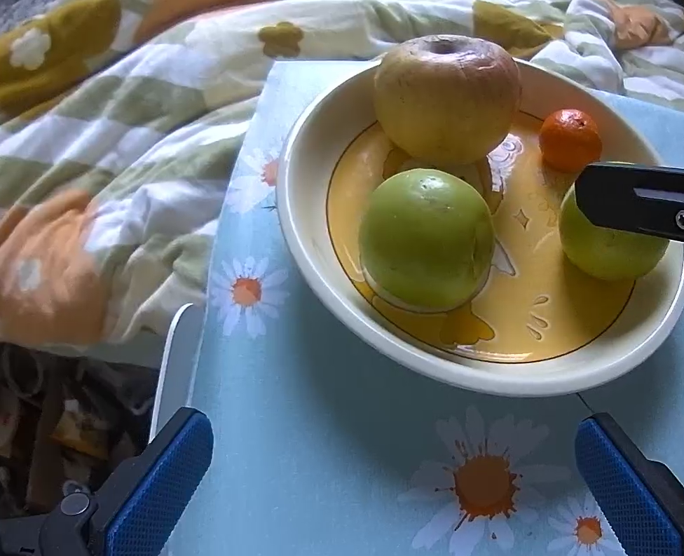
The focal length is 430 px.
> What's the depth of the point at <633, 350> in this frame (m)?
0.135 m or so.
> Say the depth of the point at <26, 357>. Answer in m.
Roughly 0.712 m.
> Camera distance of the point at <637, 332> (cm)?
Estimated at 14.7 cm.
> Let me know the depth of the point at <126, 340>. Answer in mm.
About 465 mm.
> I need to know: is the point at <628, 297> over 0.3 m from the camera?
Nope.
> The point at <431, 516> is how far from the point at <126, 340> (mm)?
The distance is about 432 mm.
